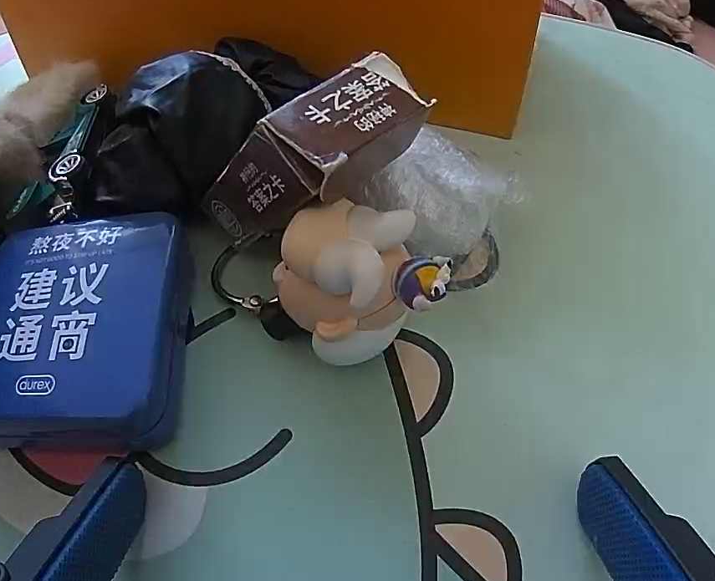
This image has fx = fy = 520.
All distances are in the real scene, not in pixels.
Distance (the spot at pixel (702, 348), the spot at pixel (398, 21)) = 14.2 centimetres
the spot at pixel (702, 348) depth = 13.0 centimetres
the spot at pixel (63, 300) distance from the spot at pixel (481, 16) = 15.0 centimetres
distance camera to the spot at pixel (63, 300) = 11.7 centimetres
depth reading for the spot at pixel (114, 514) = 9.1 centimetres
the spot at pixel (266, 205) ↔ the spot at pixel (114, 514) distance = 7.8 centimetres
